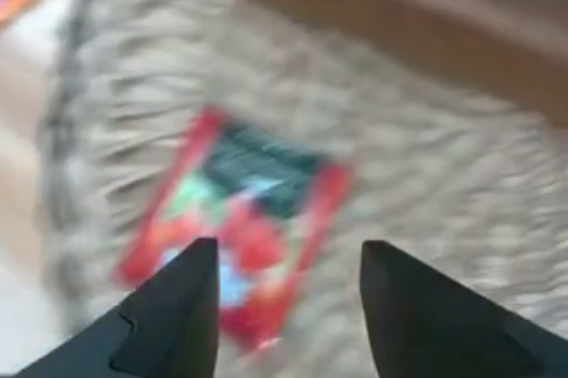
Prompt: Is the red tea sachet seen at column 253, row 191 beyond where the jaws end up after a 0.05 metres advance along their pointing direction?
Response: Yes.

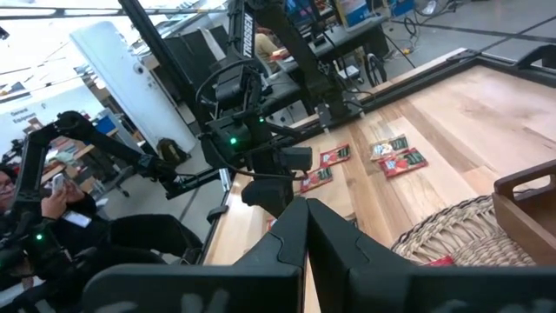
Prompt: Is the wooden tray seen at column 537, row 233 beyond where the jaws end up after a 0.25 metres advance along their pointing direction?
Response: No.

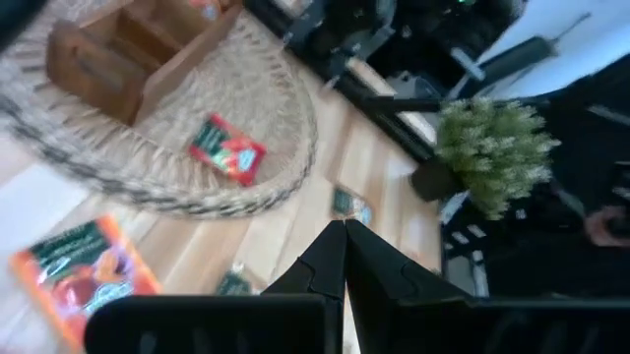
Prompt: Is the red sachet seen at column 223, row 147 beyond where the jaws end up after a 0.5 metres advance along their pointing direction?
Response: No.

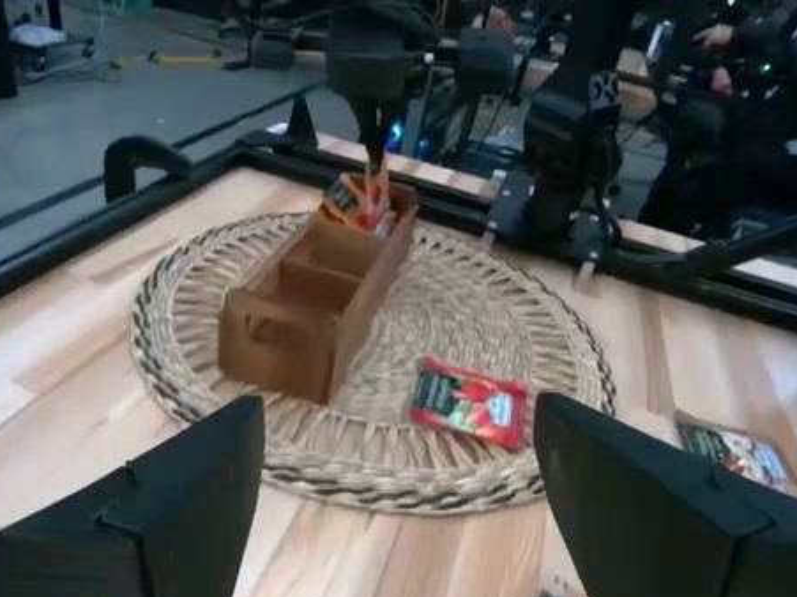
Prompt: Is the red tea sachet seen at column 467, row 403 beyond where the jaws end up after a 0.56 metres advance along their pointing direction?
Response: No.

